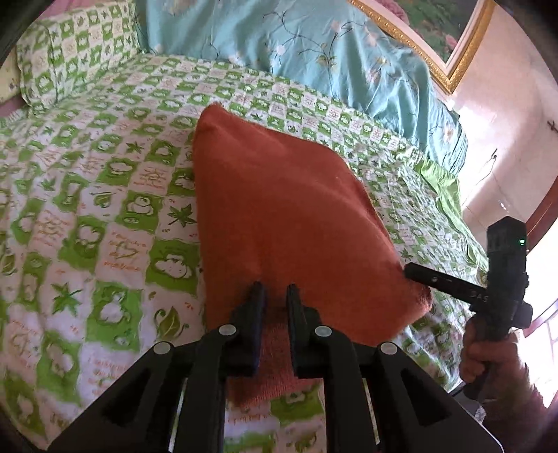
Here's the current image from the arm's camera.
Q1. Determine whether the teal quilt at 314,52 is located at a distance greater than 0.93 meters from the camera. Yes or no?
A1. no

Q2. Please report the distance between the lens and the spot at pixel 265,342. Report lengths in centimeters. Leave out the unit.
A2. 11.6

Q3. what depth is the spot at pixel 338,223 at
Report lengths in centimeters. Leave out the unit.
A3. 19.3

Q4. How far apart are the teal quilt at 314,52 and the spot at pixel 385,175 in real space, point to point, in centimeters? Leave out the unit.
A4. 38.3

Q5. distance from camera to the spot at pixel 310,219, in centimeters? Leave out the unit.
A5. 18.0

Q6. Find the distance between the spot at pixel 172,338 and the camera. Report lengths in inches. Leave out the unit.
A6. 4.5

